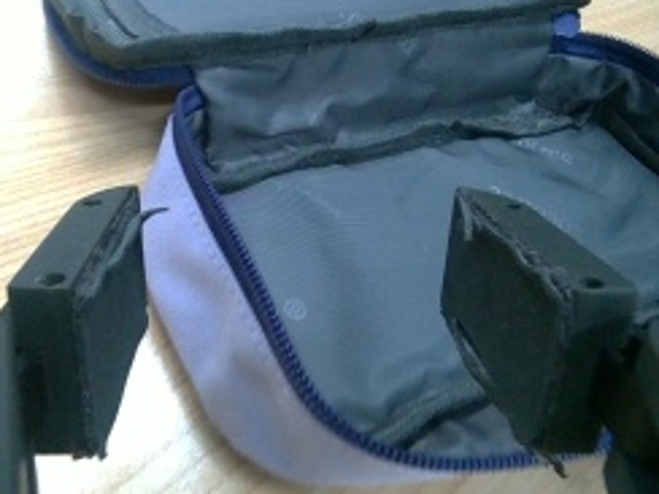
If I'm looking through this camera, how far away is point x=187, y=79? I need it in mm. 182 mm
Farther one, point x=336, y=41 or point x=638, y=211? point x=638, y=211
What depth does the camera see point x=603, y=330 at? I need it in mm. 75 mm
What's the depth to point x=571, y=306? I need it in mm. 73 mm
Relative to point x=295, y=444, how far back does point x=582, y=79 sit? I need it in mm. 131 mm
